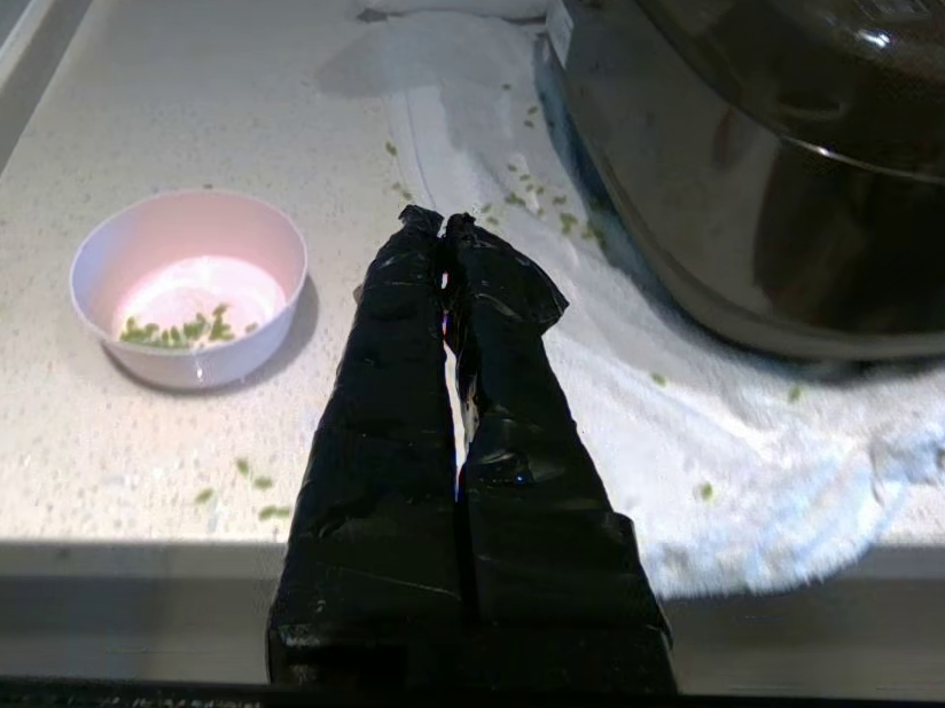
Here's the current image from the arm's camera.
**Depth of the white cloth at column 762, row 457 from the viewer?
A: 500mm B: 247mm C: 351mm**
C: 351mm

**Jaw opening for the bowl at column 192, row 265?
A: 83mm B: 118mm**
B: 118mm

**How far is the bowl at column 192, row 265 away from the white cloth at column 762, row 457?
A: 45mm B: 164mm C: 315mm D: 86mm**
C: 315mm

